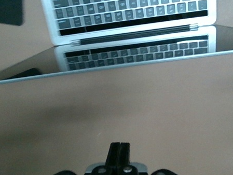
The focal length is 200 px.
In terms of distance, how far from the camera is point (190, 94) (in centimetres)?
40.5

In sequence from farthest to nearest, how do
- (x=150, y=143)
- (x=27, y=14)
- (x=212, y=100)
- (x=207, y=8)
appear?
(x=150, y=143) > (x=212, y=100) > (x=27, y=14) > (x=207, y=8)

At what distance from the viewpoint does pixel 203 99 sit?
407 millimetres

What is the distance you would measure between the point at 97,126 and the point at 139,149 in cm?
11.0

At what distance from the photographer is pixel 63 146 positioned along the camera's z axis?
18.35 inches

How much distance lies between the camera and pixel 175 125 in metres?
0.432

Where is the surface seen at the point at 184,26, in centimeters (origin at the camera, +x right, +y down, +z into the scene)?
(12.4, -11.1, 35.4)

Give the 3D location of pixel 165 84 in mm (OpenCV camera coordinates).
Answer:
(100, -5, 401)

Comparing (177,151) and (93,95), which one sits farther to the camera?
(177,151)

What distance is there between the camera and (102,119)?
43.7 cm

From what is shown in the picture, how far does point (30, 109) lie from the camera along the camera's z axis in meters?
0.438

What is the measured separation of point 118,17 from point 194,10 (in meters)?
0.137

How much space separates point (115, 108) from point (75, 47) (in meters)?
0.151

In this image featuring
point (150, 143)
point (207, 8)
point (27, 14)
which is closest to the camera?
point (207, 8)

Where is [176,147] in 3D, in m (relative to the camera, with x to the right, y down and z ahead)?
(0.137, 0.135, 0.452)

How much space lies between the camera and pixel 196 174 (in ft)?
1.559

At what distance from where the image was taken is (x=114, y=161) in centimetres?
13.4

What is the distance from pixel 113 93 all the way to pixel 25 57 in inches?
7.25

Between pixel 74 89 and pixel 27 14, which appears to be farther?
pixel 74 89

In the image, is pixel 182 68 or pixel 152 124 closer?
pixel 182 68

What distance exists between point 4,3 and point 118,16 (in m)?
0.203

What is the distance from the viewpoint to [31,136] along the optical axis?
46.2cm

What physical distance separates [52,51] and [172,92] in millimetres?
243
